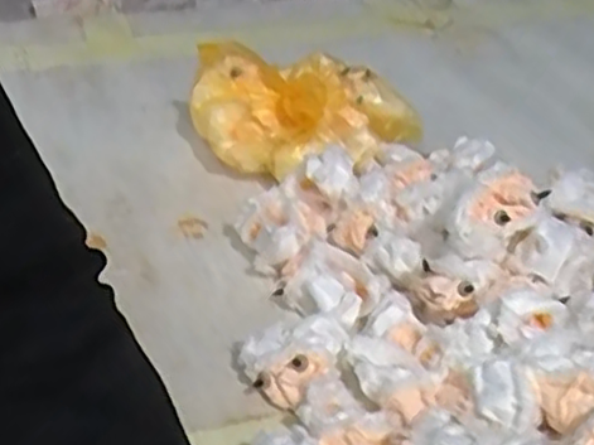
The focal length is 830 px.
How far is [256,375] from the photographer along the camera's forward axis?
440mm

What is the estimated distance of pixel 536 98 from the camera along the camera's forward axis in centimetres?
73.7

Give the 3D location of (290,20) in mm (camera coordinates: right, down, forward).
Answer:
(-7, -223, 918)

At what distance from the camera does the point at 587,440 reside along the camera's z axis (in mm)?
332

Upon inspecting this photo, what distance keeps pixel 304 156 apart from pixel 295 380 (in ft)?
0.577

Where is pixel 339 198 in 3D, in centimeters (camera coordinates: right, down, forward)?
(2.8, -1.6, 54.6)

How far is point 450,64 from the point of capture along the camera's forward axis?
0.757 m

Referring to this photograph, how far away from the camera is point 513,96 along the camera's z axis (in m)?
0.718

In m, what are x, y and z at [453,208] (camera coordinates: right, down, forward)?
(0.089, -0.008, 0.474)

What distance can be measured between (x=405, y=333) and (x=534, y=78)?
0.381 meters

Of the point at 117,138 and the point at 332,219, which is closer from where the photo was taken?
the point at 332,219

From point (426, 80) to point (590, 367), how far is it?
1.383ft

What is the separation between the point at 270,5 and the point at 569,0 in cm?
33.7

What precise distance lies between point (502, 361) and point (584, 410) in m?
0.044

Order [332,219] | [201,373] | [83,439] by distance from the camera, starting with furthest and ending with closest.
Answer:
[332,219] > [201,373] > [83,439]

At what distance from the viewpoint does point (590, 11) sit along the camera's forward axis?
905 millimetres

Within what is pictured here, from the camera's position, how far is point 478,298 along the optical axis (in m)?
0.456

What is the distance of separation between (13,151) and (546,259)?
0.287 metres

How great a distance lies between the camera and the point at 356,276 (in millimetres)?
489

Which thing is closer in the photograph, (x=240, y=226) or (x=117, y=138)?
(x=240, y=226)

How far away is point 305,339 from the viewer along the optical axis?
44.8cm

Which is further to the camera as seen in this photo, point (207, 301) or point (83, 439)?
point (207, 301)

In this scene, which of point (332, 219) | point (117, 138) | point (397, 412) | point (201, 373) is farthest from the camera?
point (117, 138)
